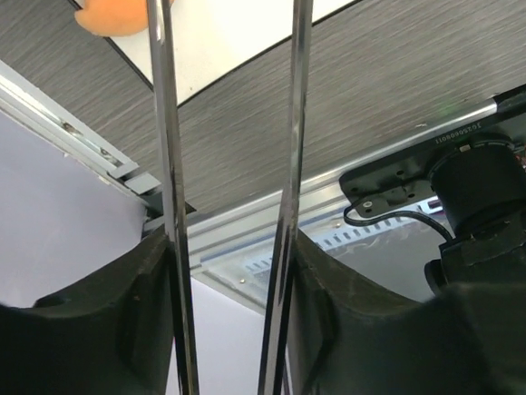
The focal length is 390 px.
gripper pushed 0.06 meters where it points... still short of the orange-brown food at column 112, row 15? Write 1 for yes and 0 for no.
1
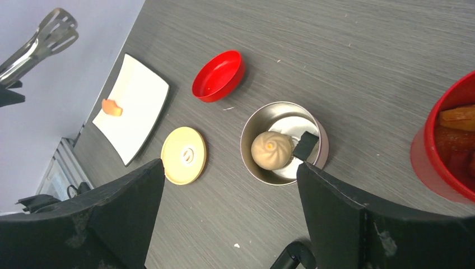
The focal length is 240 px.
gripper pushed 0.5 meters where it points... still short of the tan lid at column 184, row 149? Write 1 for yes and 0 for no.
0
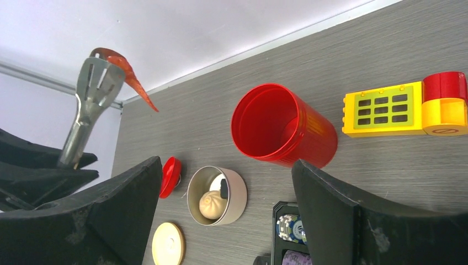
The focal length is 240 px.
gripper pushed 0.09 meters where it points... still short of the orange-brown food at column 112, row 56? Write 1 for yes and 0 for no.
1
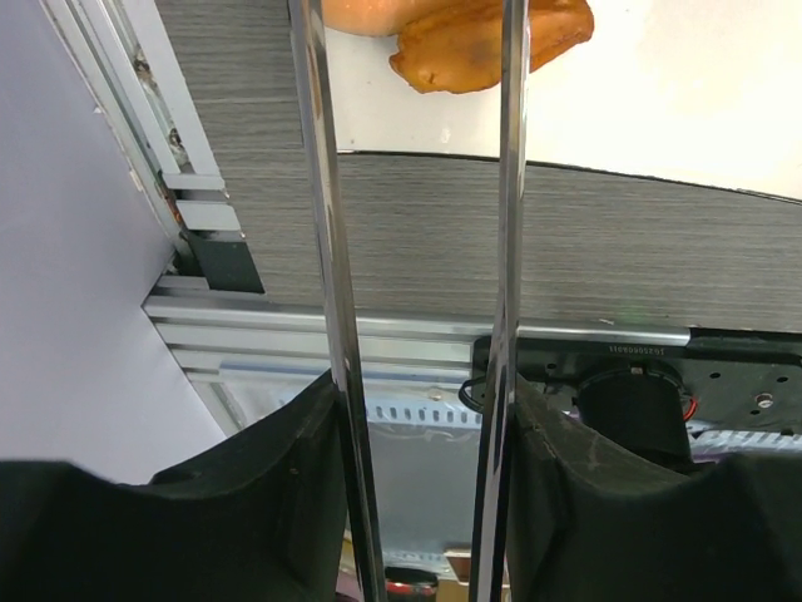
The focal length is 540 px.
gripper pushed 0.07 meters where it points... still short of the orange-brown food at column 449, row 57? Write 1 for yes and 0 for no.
1
